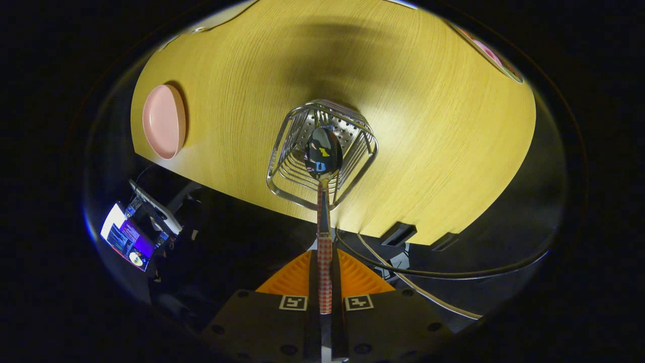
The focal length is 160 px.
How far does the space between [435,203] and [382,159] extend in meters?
0.146

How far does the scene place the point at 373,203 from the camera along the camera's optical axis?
0.280 meters

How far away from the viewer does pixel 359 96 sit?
6.68 inches

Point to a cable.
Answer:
(433, 275)

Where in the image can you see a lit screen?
(126, 237)

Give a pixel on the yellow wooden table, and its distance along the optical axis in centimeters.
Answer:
(428, 111), 15.8 centimeters

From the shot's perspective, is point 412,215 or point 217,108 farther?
point 412,215

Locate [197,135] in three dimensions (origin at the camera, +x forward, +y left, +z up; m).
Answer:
(0.239, 0.257, 0.121)

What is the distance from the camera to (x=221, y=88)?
0.575ft

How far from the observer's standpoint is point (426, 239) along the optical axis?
329 millimetres

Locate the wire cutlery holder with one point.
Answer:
(287, 151)

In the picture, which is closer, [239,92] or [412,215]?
[239,92]

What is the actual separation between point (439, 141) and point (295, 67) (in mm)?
224

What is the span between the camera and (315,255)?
0.397ft

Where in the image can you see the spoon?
[323,151]

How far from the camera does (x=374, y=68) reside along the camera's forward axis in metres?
0.139

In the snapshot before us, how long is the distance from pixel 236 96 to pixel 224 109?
3.6 centimetres

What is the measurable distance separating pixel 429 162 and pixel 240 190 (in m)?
0.362

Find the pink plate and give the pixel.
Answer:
[164, 121]

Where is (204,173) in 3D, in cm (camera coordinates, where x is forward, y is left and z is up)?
(30.8, 28.4, 4.0)

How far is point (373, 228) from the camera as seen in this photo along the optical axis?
12.81 inches

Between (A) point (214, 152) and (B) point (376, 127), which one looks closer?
(B) point (376, 127)

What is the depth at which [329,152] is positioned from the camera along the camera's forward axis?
14.9 centimetres
